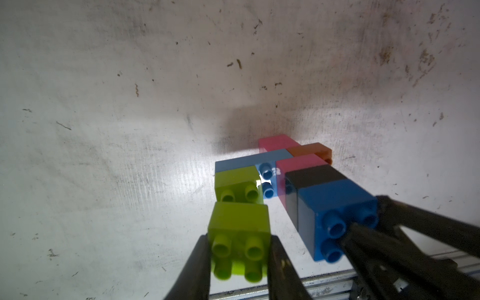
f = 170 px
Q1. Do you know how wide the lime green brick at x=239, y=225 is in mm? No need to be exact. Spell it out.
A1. thirty-one millimetres

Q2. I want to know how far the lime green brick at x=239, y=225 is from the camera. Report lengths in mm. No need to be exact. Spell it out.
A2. eighty-five millimetres

